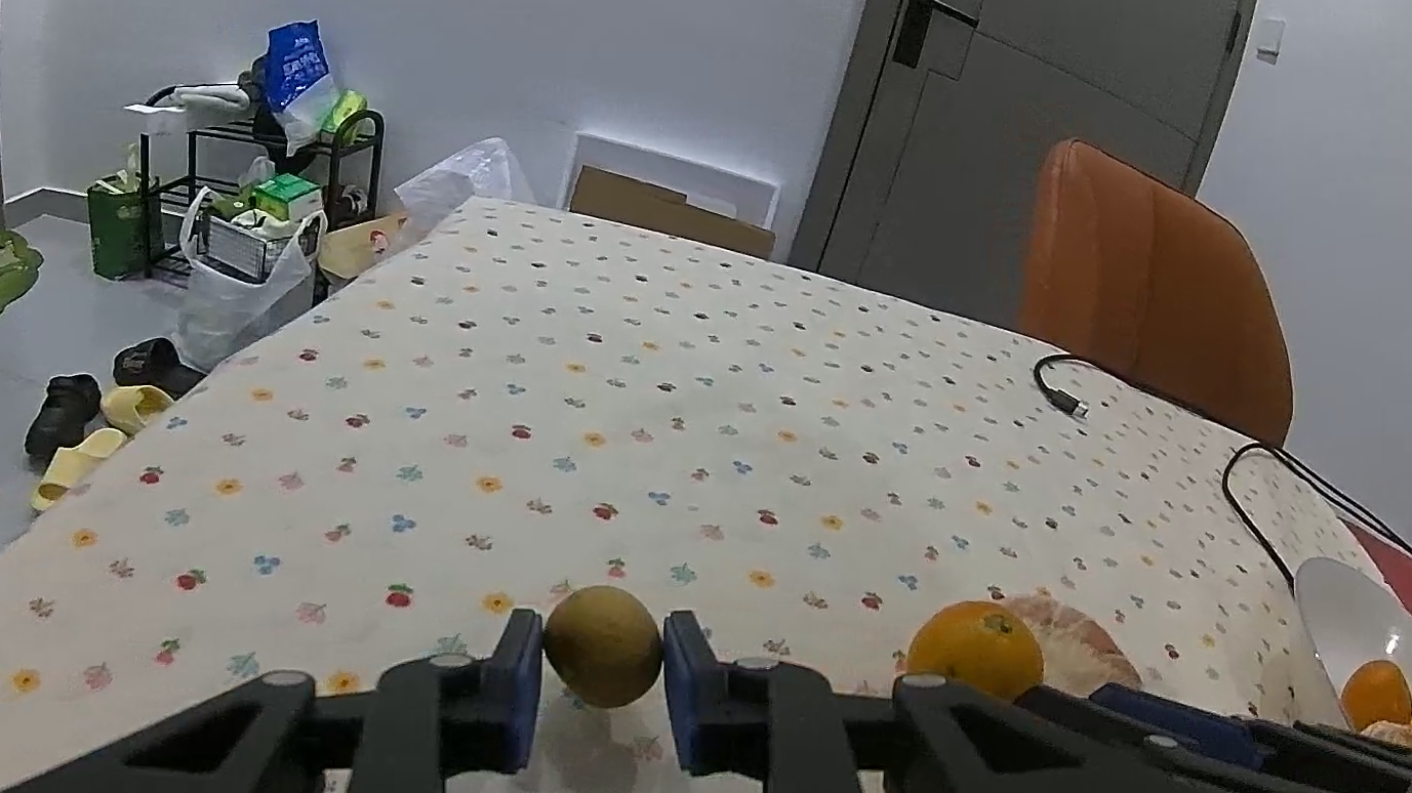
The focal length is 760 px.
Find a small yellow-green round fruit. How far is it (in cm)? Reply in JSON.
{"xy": [603, 647], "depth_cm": 14.3}
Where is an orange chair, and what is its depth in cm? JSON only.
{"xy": [1150, 278], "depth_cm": 59.3}
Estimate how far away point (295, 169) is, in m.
1.625
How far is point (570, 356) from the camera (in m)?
0.316
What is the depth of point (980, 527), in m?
0.275
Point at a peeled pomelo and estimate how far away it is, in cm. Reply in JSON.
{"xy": [1083, 647], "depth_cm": 19.8}
